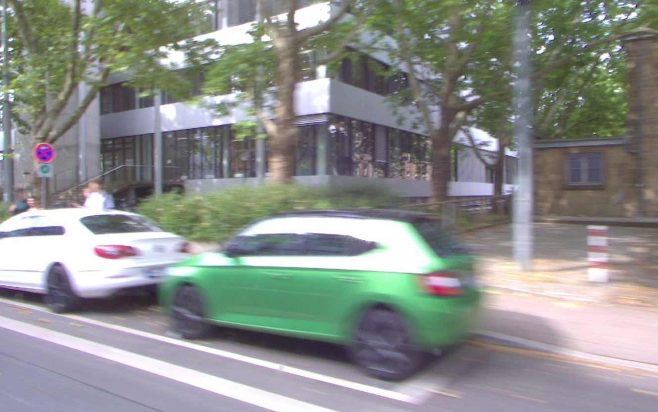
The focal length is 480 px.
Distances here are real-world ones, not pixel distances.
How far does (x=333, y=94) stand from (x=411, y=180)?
10.2m

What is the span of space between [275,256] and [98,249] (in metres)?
3.08

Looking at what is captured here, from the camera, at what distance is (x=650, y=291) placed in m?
7.27

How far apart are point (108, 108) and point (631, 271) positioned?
38.4 m

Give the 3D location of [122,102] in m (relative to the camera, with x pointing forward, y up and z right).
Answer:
(35.61, 7.16, -14.82)

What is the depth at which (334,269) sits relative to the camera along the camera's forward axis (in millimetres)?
4530

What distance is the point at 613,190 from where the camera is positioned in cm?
1970

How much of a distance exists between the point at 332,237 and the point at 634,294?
5100mm

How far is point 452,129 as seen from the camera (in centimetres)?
1879

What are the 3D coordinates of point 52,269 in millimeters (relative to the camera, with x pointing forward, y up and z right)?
(7034, -849, -3869)

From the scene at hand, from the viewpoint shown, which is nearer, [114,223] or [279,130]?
[114,223]

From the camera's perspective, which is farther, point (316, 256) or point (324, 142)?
point (324, 142)

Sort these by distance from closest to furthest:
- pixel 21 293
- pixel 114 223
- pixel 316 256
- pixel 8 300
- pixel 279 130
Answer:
1. pixel 316 256
2. pixel 114 223
3. pixel 8 300
4. pixel 21 293
5. pixel 279 130

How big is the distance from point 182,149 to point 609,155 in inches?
1155

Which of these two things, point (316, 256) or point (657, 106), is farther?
point (657, 106)

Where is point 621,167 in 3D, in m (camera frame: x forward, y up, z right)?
(19.52, 1.52, 12.15)

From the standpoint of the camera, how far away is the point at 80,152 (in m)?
31.6

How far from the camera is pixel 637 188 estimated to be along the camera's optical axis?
19.2 meters

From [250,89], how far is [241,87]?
251 millimetres

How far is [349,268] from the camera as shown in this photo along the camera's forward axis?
14.6 feet

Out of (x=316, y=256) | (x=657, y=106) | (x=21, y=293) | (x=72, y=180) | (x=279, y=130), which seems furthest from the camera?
(x=72, y=180)

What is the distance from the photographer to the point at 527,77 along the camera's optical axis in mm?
8190

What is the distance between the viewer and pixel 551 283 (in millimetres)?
7662
